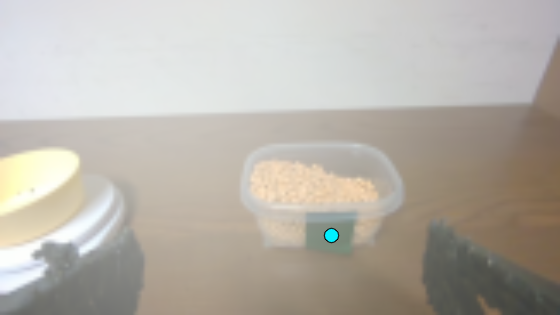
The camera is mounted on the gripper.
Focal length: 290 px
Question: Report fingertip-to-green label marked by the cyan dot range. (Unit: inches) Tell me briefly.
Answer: Approximately 7.3 in.

